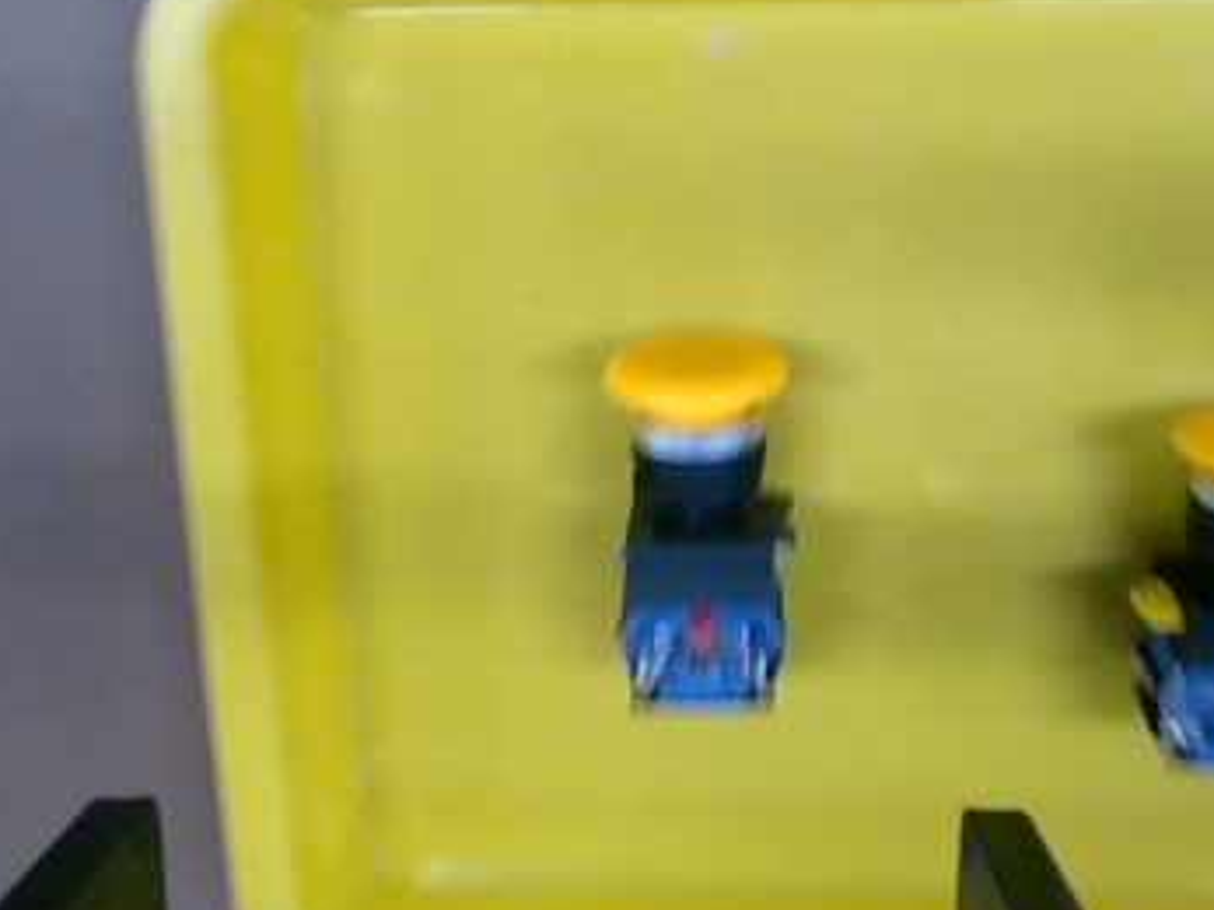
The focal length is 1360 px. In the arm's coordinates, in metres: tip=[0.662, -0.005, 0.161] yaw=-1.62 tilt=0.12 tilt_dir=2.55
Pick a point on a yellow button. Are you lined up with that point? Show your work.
Yellow button: at (711, 376)
Where the gripper would land: (643, 495)
Gap right in the image ≈ 0.014 m
Gap up in the image ≈ 0.026 m
Image right, in the arm's axes = (cos(yaw), sin(yaw)) = (cos(-1.62), sin(-1.62)) = (-0.049, -0.999)
Image up, in the arm's axes = (-sin(yaw), cos(yaw)) = (0.999, -0.049)
Move = gap right × image right + gap up × image up = 0.014 × (-0.049, -0.999) + 0.026 × (0.999, -0.049) = (0.025, -0.015) m
Target = tip + move = (0.662, -0.005) + (0.025, -0.015) = (0.687, -0.020) m
Length of the move = √(0.025² + (-0.015)²) = 0.029 m
Lined up (within 0.02 m)? 0.029 ≥ 0.02, so no
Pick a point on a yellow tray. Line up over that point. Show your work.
Yellow tray: at (1054, 155)
Where the gripper would land: (643, 495)
Gap right in the image ≈ 0.089 m
Gap up in the image ≈ 0.069 m
Image right, in the arm's axes = (cos(yaw), sin(yaw)) = (cos(-1.62), sin(-1.62)) = (-0.049, -0.999)
Image up, in the arm's axes = (-sin(yaw), cos(yaw)) = (0.999, -0.049)
Move = gap right × image right + gap up × image up = 0.089 × (-0.049, -0.999) + 0.069 × (0.999, -0.049) = (0.065, -0.092) m
Target = tip + move = (0.662, -0.005) + (0.065, -0.092) = (0.727, -0.097) m
Length of the move = √(0.065² + (-0.092)²) = 0.113 m
Lined up already (within 0.02 m)? 0.113 ≥ 0.02, so no
